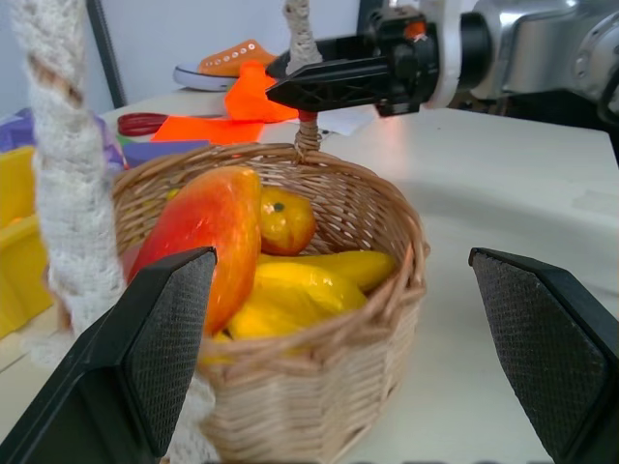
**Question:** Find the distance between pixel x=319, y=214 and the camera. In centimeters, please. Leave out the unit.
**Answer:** 30.0

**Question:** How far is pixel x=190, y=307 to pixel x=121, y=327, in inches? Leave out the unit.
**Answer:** 0.8

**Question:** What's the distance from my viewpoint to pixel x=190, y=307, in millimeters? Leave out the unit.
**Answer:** 85

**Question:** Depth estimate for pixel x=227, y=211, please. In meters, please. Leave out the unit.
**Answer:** 0.189

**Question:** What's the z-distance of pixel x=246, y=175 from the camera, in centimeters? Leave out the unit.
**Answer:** 21.7

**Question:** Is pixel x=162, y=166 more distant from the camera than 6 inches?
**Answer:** yes

